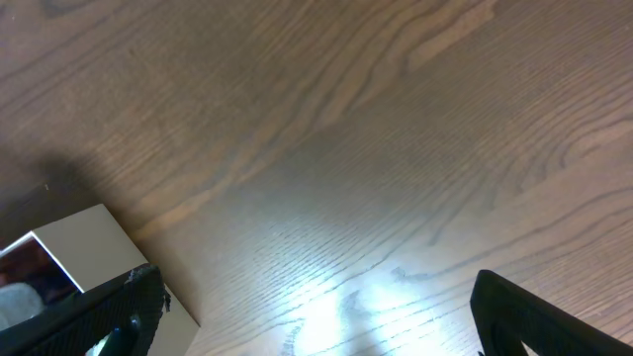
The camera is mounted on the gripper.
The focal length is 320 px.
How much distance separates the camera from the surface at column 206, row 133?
It's roughly 34.9 cm from the lens.
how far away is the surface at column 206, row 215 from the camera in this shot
It's 36.5 cm away.
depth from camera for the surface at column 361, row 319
38.5 cm.
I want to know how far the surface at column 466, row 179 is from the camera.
35.2 cm or so.
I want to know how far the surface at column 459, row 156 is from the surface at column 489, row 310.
My estimate is 29.0 cm.
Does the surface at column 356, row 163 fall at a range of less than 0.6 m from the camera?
Yes.
